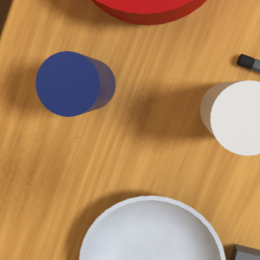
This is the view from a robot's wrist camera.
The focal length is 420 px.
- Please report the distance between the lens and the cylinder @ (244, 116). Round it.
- That's 22 centimeters.
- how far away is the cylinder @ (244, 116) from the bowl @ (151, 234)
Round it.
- Somewhere around 13 centimeters.
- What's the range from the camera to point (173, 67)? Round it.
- Estimated at 30 centimeters.
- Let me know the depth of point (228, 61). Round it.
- 29 centimeters from the camera.
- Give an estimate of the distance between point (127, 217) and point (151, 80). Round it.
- Somewhere around 10 centimeters.
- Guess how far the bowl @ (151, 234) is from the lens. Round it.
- I'd estimate 31 centimeters.
